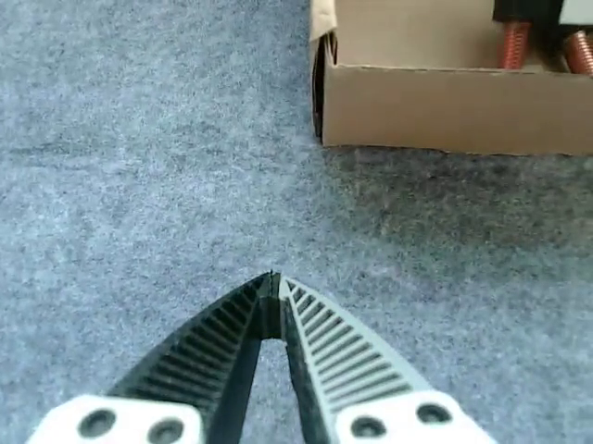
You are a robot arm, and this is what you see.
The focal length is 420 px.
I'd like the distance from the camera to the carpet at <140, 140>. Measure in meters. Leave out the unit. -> 0.17
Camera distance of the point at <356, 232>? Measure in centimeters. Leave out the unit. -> 16
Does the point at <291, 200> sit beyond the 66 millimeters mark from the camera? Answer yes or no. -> yes
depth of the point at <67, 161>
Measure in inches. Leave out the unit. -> 7
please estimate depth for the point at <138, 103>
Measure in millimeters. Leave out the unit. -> 176
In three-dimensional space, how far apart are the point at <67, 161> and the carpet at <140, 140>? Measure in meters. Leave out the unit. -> 0.03
